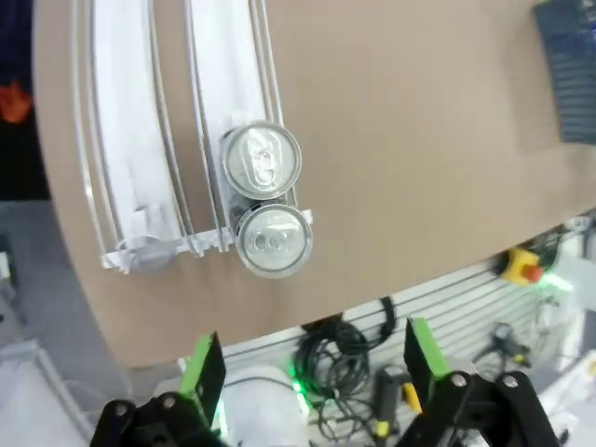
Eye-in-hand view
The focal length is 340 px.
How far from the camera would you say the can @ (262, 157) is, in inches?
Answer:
8.8
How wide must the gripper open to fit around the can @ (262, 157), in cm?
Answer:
5.4
